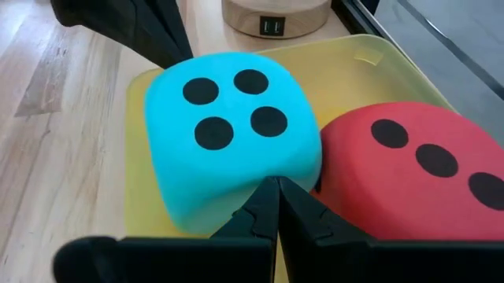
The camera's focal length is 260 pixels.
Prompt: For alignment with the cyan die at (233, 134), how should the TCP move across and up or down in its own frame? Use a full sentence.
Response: The gripper is lined up with the cyan die at (233, 134) once it moves 1.9 centimeters left and 1.9 centimeters up.

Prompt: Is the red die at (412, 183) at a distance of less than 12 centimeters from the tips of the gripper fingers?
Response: yes

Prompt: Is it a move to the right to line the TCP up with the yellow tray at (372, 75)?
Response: yes

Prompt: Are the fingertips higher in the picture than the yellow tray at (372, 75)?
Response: No.

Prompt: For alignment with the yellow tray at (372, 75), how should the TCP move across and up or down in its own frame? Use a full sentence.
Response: To line the gripper up with the yellow tray at (372, 75) in its own frame, it should move 8.9 centimeters right and 3.3 centimeters up.

